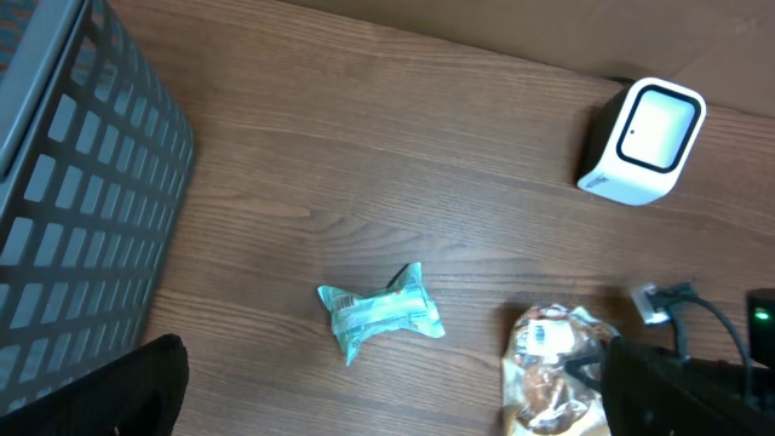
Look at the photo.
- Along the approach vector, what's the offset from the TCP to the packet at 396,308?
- That'd be 25.4 cm.
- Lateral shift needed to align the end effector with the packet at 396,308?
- Around 0.7 cm right.
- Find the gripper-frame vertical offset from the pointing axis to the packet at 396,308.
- Move 18.9 cm down.
